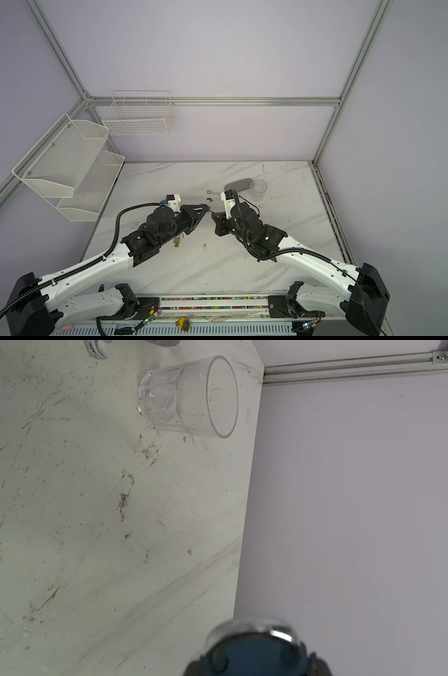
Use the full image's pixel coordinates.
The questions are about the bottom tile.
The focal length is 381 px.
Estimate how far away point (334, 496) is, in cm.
75.3
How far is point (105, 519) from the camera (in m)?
0.37
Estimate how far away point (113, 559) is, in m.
0.38
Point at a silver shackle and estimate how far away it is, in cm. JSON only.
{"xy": [250, 665], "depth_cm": 8.9}
